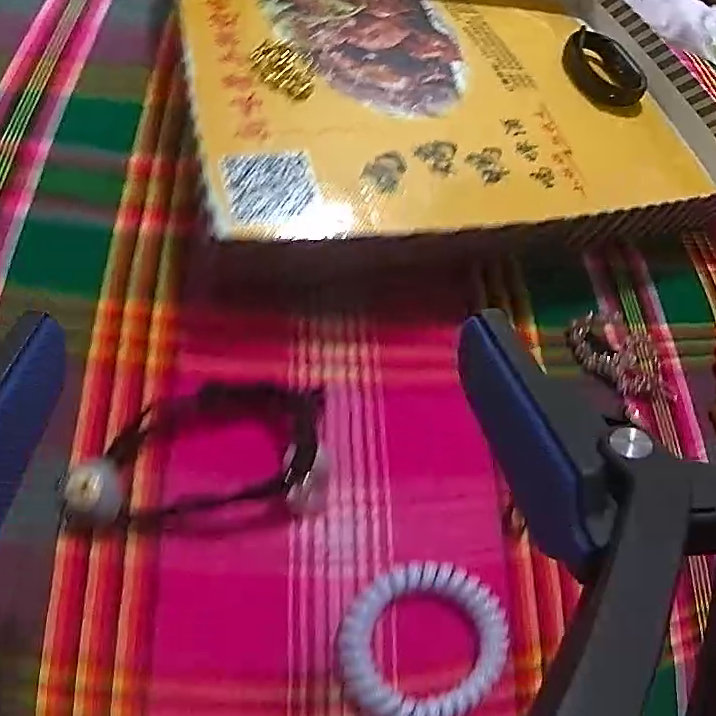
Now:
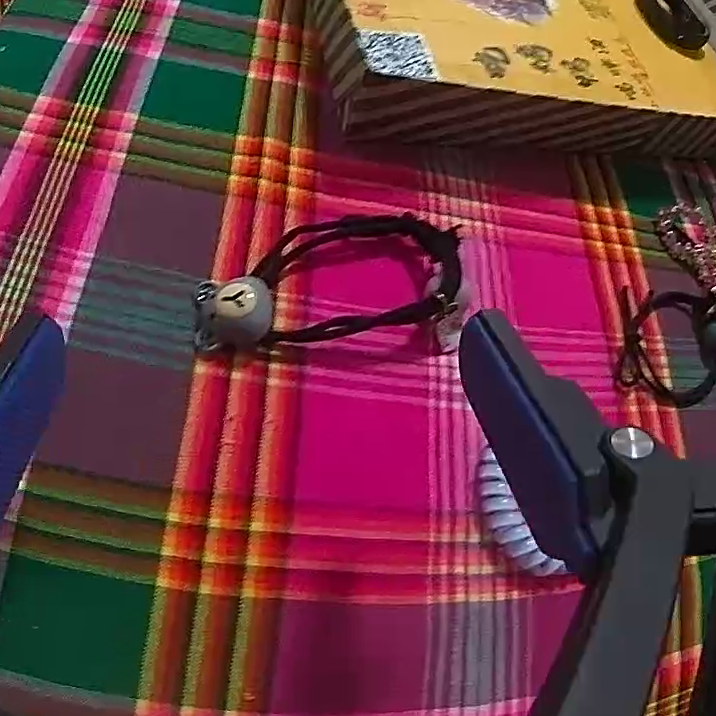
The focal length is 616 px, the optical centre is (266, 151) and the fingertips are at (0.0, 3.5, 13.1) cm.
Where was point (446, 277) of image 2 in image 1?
[300, 451]
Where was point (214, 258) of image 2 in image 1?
[73, 436]
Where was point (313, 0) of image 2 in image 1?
[190, 124]
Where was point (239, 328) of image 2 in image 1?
[90, 514]
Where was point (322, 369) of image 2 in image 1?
[179, 542]
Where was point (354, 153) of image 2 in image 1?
[220, 304]
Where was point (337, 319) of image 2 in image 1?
[185, 502]
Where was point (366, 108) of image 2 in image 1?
[223, 265]
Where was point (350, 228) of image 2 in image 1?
[207, 398]
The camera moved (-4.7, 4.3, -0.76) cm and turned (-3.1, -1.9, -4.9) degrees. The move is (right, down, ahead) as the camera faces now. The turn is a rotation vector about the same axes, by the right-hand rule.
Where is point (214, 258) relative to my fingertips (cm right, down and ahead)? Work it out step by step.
Same point in image 1: (73, 436)
Lens distortion: too large to triangulate
Estimated depth ≈ 18.9 cm
Right of the camera = (x - centre x) × depth / focal length = (214 - 266) × 18.9 / 616 = -1.6 cm
Down from the camera = (y - centre y) × depth / focal length = (258 - 151) × 18.9 / 616 = 3.3 cm
Offset = (right, down, depth) - fingertips = (-1.6, 3.3, 18.9) - (0.0, 3.5, 13.1) = (-1.6, -0.2, 5.8) cm
Is that point where the fingertips would close? no
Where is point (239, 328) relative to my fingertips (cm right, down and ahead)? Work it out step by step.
Same point in image 1: (90, 514)
Lens distortion: too large to triangulate
Estimated depth ≈ 16.4 cm
Right of the camera = (x - centre x) × depth / focal length = (239 - 266) × 16.4 / 616 = -0.7 cm
Down from the camera = (y - centre y) × depth / focal length = (328 - 151) × 16.4 / 616 = 4.7 cm
Offset = (right, down, depth) - fingertips = (-0.7, 4.7, 16.4) - (0.0, 3.5, 13.1) = (-0.7, 1.2, 3.3) cm
Is that point where the fingertips would close? no
